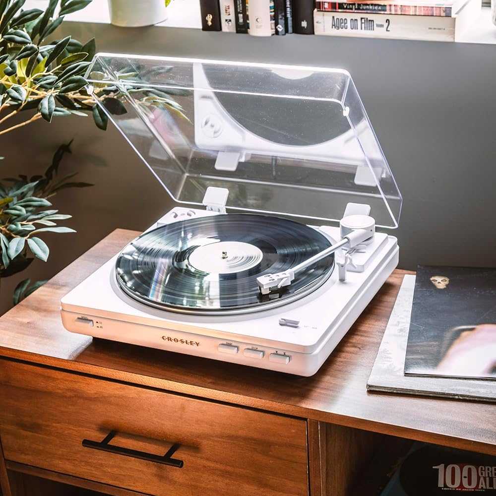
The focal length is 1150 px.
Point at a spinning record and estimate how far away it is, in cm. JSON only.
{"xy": [221, 263], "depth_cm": 159.6}
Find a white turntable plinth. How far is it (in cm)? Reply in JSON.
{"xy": [239, 329], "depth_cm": 145.3}
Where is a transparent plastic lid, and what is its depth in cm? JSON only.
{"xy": [250, 135], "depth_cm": 163.9}
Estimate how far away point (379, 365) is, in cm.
148.2
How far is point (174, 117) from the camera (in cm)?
166.8
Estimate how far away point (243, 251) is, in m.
1.624
